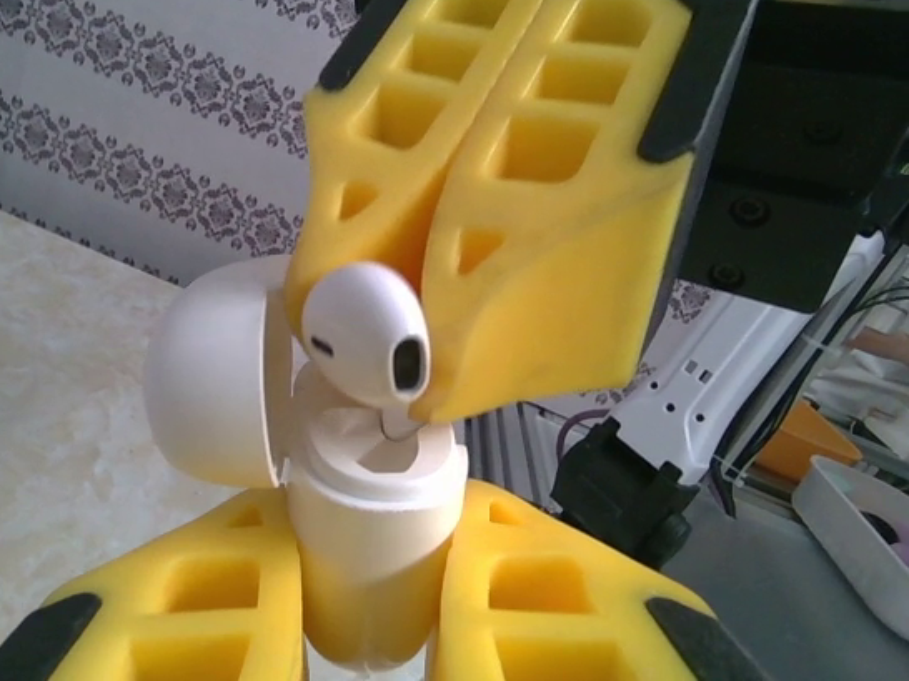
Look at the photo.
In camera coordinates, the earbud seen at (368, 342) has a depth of 6.4 cm.
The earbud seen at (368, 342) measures 1.4 cm across.
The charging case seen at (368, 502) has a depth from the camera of 6.9 cm.
